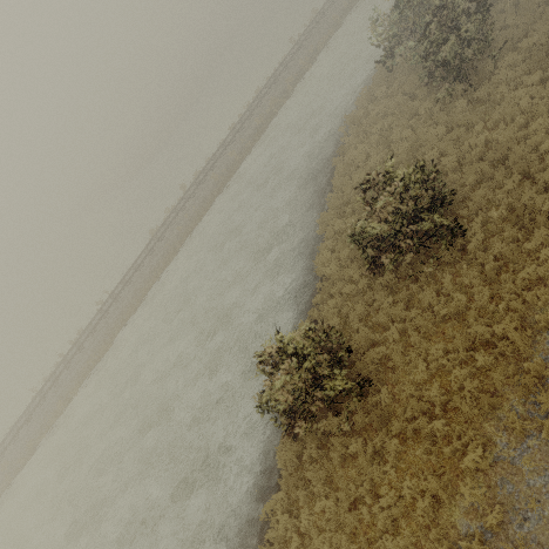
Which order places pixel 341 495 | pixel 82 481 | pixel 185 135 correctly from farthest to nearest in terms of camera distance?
pixel 185 135, pixel 82 481, pixel 341 495

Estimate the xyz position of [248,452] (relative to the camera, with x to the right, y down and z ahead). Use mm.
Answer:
(-866, 6030, 12304)

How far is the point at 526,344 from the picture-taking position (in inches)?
312

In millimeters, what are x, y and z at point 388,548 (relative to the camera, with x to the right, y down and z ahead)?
(2487, 5965, 7440)

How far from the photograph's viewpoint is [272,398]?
9.49 meters

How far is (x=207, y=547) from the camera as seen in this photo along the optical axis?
36.7 feet

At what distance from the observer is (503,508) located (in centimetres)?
644

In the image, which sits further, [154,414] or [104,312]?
[104,312]

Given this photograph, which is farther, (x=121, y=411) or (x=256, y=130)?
(x=256, y=130)

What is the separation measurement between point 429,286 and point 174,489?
39.0 ft

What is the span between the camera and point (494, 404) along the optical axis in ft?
25.0

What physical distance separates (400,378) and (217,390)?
334 inches

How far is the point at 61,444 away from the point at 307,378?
21230 mm

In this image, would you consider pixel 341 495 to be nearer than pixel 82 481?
Yes

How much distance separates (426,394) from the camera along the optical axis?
881 cm

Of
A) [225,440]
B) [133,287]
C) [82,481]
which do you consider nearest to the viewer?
[225,440]

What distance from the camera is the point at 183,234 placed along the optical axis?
29.1 meters

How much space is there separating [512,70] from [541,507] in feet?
47.2

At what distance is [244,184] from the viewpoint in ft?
90.5

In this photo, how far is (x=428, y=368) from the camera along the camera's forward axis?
9.44 meters

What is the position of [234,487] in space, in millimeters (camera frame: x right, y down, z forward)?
(-1302, 6985, 11844)
